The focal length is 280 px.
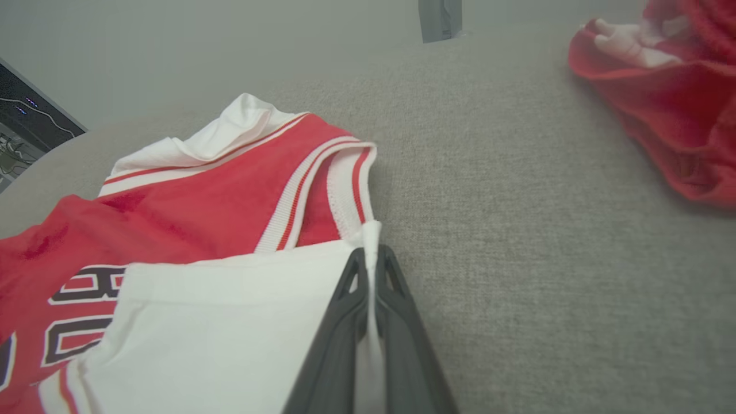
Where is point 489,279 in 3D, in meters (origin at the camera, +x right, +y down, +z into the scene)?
(0.041, 0.026, 0.098)

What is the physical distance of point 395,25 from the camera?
47.6cm

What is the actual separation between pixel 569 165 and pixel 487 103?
0.061 metres

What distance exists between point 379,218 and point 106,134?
0.357 meters

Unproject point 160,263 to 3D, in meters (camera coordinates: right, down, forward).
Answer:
(-0.095, 0.027, 0.128)

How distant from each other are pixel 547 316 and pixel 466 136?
0.297 feet

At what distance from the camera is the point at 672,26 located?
0.128 metres

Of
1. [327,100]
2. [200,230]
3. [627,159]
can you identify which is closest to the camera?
[627,159]

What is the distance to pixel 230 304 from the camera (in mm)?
109

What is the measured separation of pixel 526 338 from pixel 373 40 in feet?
1.749

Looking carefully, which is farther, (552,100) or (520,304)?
(552,100)

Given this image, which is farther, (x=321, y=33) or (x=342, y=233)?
(x=321, y=33)

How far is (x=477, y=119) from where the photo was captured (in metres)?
0.151

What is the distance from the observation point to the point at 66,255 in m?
0.157

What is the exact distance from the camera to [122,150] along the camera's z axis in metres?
0.263

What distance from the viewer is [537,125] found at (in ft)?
0.450

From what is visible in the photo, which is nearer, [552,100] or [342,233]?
[342,233]

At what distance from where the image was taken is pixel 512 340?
0.085 meters

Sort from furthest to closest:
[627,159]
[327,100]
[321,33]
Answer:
[321,33] → [327,100] → [627,159]

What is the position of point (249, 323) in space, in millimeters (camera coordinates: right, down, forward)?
(-43, 43, 103)

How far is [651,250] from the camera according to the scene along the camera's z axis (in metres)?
0.089

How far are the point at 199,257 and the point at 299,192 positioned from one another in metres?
0.057
